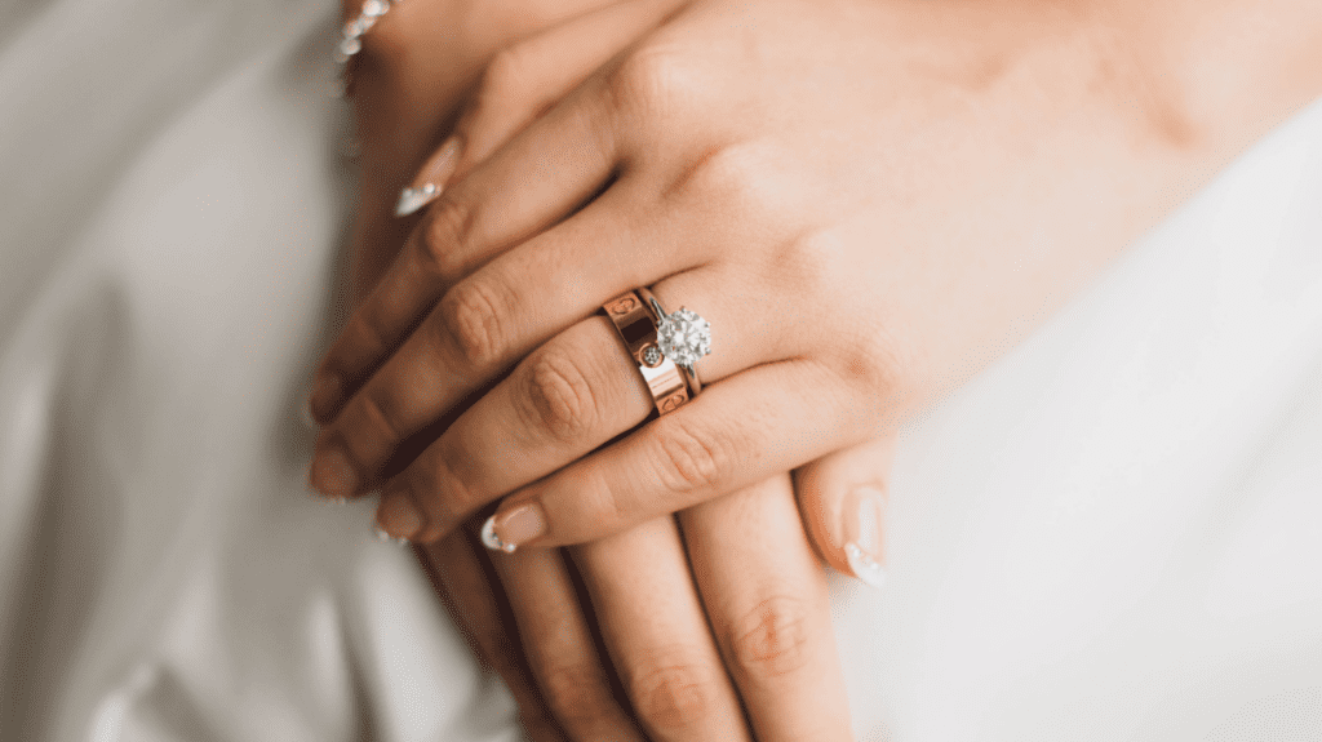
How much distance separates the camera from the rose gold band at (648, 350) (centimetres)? 17.9 cm
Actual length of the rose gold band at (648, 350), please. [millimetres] 20 mm
